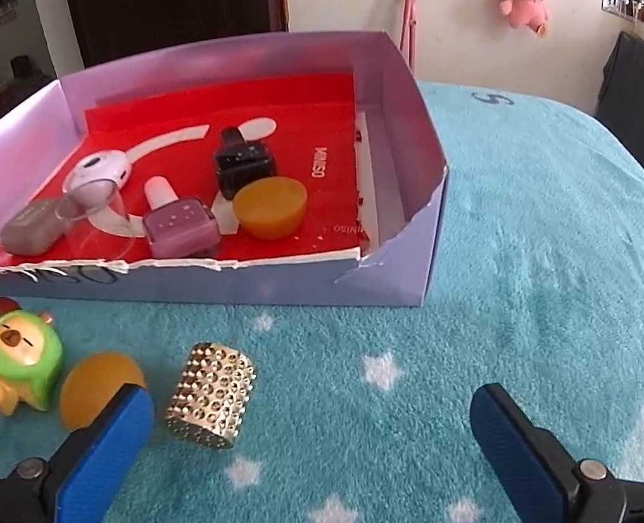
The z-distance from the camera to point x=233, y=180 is 205 millimeters.
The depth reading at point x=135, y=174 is 249 millimeters.
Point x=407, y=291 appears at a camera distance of 149 millimeters.
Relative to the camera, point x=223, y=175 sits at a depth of 202 millimeters.
